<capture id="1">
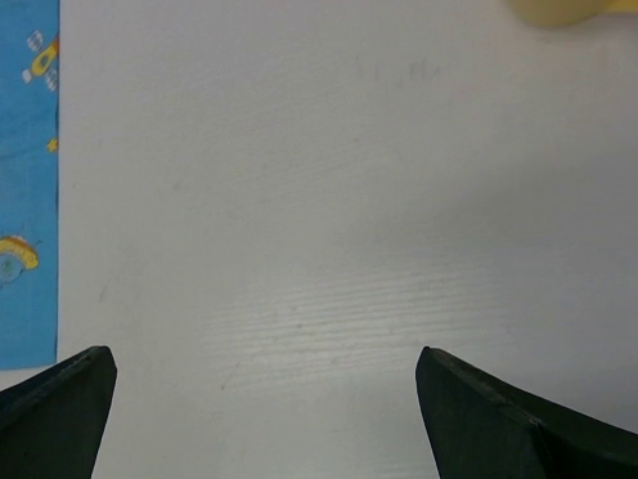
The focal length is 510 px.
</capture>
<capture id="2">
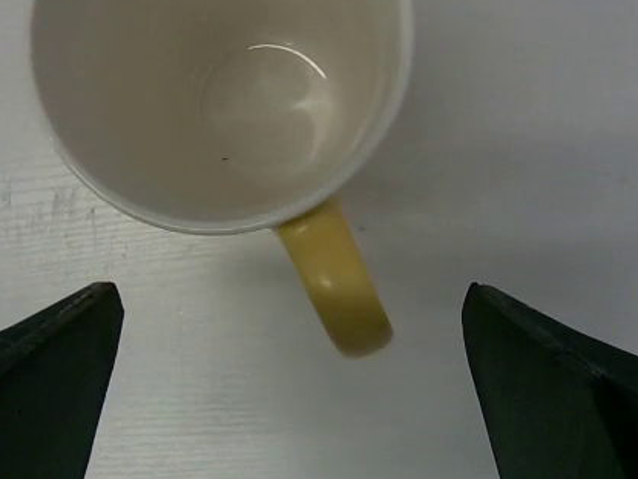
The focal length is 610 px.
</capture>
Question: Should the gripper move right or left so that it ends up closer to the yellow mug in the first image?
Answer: Right

